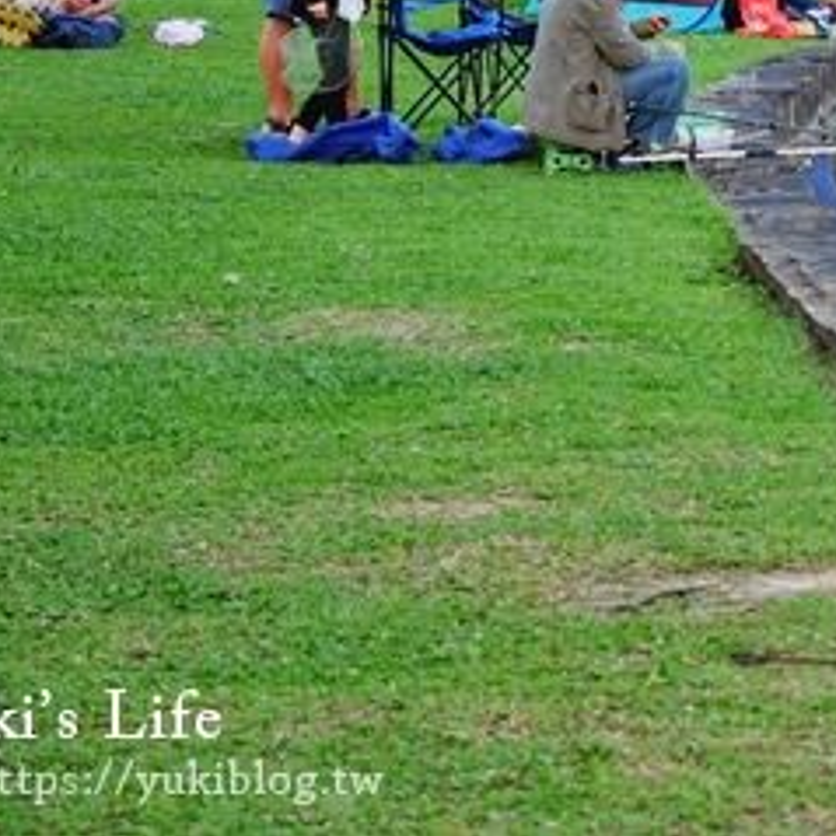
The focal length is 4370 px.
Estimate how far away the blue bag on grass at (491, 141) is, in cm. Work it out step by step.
Opposite edges: (433, 147), (537, 147)
Actual size ≈ 42.5 cm
Size in pixels = 537 - 433 = 104 px
Distance = focal length × actual size / size in pixels = 4370 × 42.5 / 104 = 1785.8 cm
